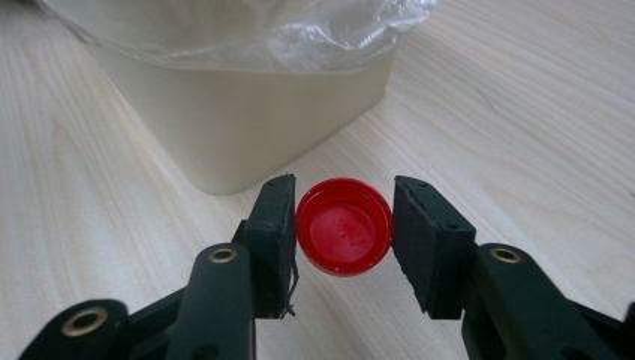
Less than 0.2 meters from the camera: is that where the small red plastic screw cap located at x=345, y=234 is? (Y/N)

Y

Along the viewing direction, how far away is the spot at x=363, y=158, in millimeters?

183 millimeters

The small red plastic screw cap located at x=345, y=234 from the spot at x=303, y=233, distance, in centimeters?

1.2 centimeters

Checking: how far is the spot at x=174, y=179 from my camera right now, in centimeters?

17.6 centimeters

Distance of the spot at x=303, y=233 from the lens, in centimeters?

9.5 centimeters

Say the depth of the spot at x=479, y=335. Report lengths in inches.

2.7 inches

